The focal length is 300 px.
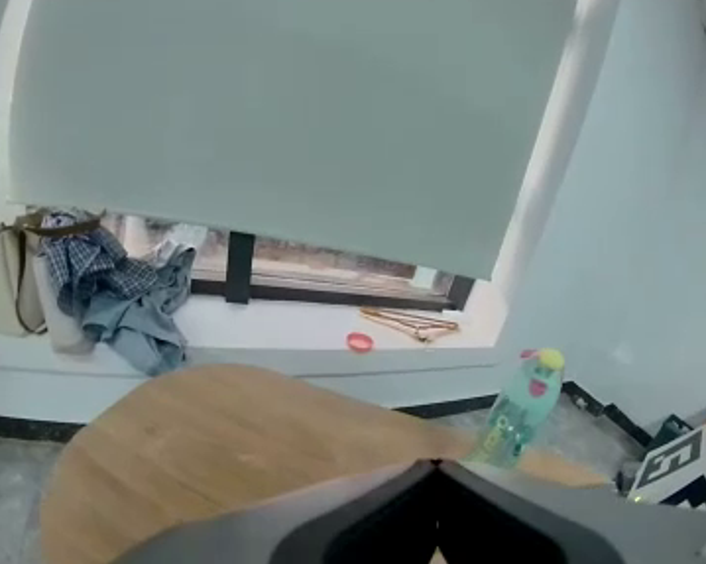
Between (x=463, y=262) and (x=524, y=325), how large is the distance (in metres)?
0.391

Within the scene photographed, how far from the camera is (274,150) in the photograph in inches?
31.77

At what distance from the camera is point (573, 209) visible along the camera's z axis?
0.911m

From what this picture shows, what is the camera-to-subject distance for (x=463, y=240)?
1033 mm

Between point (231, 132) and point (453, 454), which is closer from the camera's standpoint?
point (453, 454)

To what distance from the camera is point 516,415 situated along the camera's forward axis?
1.055 feet

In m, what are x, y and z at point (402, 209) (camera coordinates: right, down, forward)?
(0.152, -0.238, 0.946)

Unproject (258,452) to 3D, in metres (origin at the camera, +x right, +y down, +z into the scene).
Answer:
(-0.154, 0.252, 0.413)

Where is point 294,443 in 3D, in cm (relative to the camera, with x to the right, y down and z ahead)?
(-10.4, 25.3, 44.2)

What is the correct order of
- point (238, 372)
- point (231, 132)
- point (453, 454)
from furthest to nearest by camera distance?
point (231, 132), point (238, 372), point (453, 454)

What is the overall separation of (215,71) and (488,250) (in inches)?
41.60

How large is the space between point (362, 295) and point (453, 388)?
0.529m

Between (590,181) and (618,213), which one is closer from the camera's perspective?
(590,181)

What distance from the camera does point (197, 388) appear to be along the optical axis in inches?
20.50

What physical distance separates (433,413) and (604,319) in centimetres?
116.6

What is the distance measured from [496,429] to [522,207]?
0.952m

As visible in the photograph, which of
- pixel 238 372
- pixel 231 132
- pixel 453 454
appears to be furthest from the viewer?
pixel 231 132

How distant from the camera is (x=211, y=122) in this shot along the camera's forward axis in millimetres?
743

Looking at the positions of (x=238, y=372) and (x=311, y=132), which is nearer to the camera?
(x=238, y=372)

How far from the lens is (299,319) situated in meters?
0.977

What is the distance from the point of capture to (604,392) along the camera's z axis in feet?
4.333

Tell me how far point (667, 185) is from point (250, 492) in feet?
7.089

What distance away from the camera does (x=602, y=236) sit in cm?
101.9
